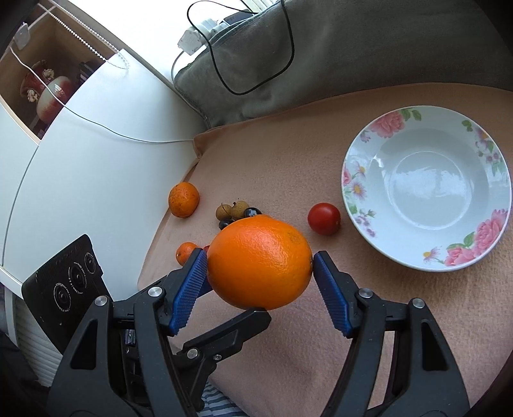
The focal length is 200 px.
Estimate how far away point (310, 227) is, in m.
0.192
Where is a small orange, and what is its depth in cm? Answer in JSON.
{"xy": [184, 196], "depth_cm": 36.2}
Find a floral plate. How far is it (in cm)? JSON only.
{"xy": [426, 183], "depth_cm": 13.8}
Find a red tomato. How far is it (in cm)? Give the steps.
Pixel: (323, 216)
Opposite edges: (323, 202), (323, 235)
Span in the image = 235 - 202 = 33 px
Real span ≈ 3.1 cm
Depth = focal length * real span / span in the image = 200 * 3.1 / 33 = 18.8 cm
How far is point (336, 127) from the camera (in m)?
0.253
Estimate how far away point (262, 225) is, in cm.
11.5
